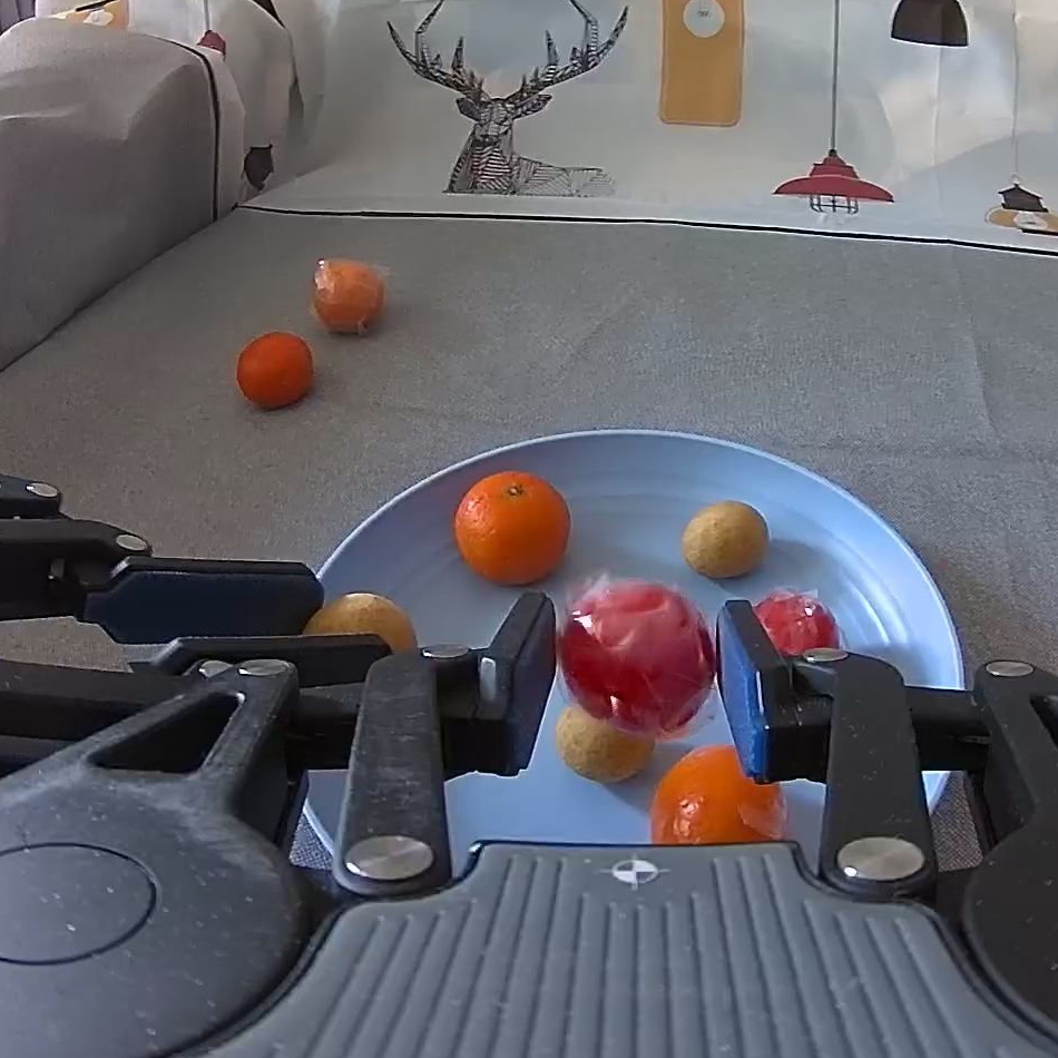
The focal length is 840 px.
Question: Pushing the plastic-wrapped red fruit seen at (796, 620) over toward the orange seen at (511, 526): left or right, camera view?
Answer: left

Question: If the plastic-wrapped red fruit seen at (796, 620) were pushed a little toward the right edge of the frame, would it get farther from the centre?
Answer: yes

